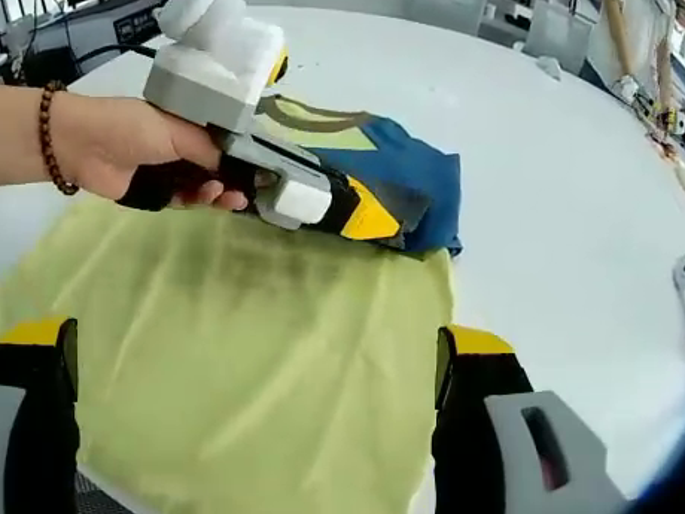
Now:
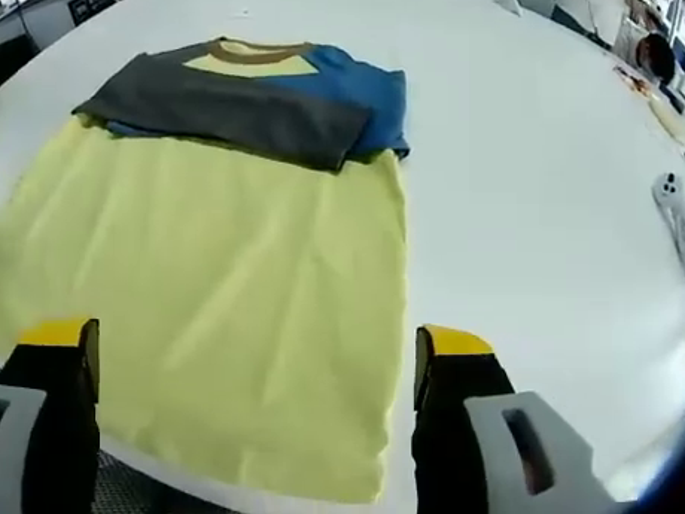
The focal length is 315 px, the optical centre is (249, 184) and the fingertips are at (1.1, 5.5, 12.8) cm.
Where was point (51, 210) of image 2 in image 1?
[91, 263]
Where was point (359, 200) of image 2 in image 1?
[411, 300]
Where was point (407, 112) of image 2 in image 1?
[461, 203]
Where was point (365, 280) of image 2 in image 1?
[408, 383]
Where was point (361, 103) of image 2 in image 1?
[419, 190]
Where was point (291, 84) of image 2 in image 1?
[350, 160]
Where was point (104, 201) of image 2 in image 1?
[152, 267]
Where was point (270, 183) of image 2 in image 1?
[326, 273]
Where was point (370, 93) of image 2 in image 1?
[427, 178]
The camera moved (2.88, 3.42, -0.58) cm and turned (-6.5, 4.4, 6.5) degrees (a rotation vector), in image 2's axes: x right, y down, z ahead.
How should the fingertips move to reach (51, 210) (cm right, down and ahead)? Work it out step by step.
Same point in image 1: (91, 263)
Lens distortion: too large to triangulate
Depth by eye ~ 23.6 cm
Right of the camera ~ -17.3 cm
Down from the camera ~ 2.3 cm
From the fingertips = (right, down, depth) - fingertips = (-17.3, 2.3, 23.6) - (1.1, 5.5, 12.8) = (-18.4, -3.2, 10.8) cm
If I closed now, would that point be between the fingertips? no
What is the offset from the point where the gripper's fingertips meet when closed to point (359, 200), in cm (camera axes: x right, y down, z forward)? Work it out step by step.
Same point in image 1: (411, 300)
Lens distortion: too large to triangulate
Depth by eye ~ 21.0 cm
Right of the camera ~ 7.7 cm
Down from the camera ~ 1.1 cm
From the fingertips = (right, down, depth) - fingertips = (7.7, 1.1, 21.0) - (1.1, 5.5, 12.8) = (6.6, -4.4, 8.2) cm
If I closed now, would that point be between the fingertips? no
